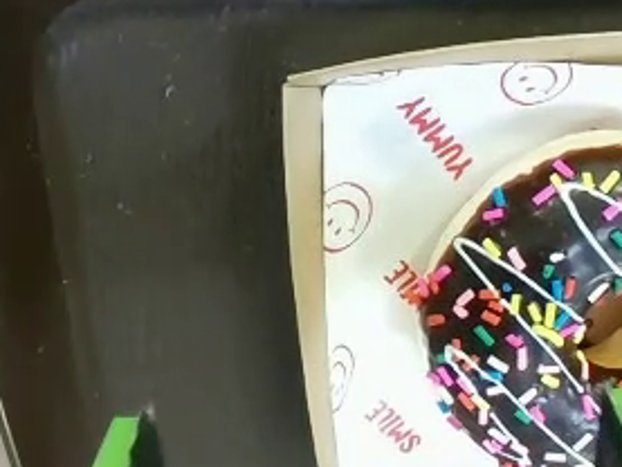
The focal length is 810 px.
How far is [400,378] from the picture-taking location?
0.210 metres

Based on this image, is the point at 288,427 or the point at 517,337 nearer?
the point at 517,337

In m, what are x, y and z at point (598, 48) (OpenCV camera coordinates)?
(0.068, -0.043, 0.180)

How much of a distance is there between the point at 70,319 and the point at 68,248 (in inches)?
0.88

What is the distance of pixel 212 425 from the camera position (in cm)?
24.1

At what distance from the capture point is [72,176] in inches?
8.16

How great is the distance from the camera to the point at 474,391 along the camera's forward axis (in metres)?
0.193

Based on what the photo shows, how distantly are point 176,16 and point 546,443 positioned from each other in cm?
14.1

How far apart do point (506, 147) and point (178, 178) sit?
84 millimetres

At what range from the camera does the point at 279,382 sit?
23.5 cm

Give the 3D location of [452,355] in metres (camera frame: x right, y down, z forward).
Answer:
(0.034, 0.030, 0.192)

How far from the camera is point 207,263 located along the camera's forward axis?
0.719 feet

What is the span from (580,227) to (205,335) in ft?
0.355

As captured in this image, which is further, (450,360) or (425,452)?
(425,452)

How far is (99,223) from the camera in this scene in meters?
0.213

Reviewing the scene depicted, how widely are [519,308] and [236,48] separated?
3.65 inches

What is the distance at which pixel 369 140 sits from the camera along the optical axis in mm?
183

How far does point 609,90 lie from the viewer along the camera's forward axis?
0.584ft

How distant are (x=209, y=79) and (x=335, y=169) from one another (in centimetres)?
4.1

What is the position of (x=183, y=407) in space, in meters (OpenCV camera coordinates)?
(-0.038, 0.052, 0.238)

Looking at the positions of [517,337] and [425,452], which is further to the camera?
[425,452]
